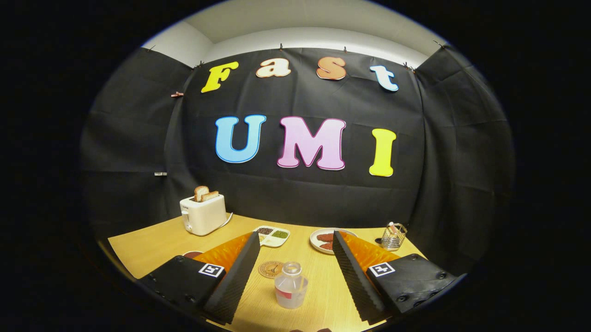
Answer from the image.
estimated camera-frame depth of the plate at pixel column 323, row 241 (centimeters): 56
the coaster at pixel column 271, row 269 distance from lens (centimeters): 33
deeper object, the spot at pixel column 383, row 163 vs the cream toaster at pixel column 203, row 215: spot at pixel column 383, row 163
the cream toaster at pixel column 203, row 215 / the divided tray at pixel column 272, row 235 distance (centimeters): 31
